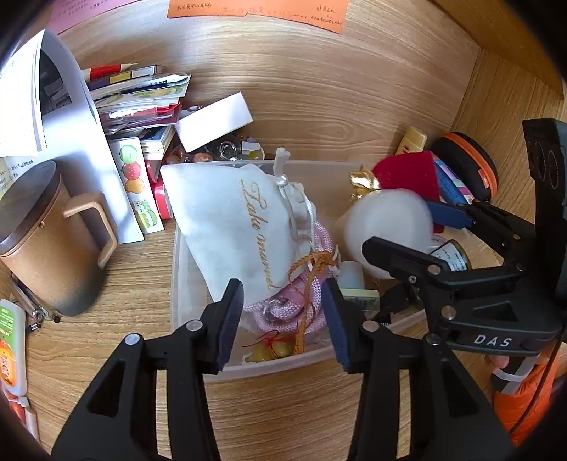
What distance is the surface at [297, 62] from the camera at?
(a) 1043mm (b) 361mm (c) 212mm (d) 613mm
(c) 212mm
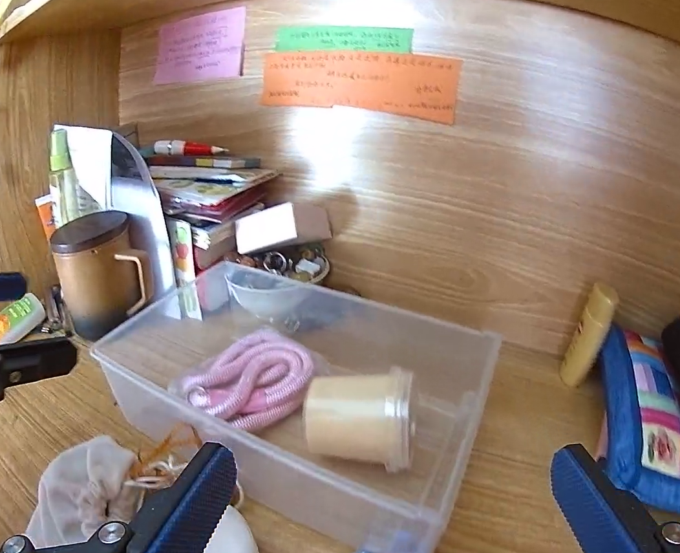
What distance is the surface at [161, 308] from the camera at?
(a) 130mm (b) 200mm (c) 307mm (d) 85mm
(c) 307mm
